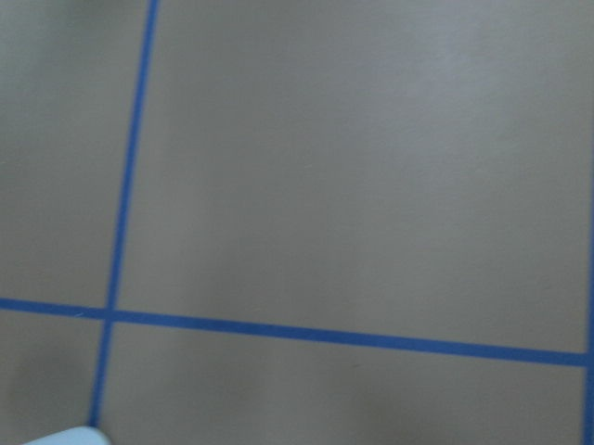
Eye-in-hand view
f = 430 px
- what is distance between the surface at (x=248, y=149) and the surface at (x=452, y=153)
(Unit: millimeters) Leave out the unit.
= 172
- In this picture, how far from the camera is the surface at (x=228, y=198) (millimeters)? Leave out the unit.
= 372
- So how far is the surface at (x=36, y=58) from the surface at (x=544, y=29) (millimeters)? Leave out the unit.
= 462
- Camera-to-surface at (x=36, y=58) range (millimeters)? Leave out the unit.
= 412
